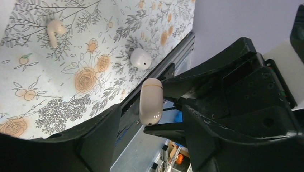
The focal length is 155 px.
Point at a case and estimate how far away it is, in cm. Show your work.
Position in the image: (151, 102)
Edge pixels: (150, 125), (152, 78)
Apparent size = √((152 − 150)² + (125 − 78)²) = 47 px
Actual size ≈ 4.7 cm
Depth = focal length × actual size ÷ apparent size = 155 × 4.7 ÷ 47 = 15.5 cm
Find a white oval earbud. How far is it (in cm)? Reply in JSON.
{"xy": [141, 59], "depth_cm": 32.1}
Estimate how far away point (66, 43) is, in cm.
19.8
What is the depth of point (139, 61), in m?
0.323
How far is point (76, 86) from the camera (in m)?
0.232
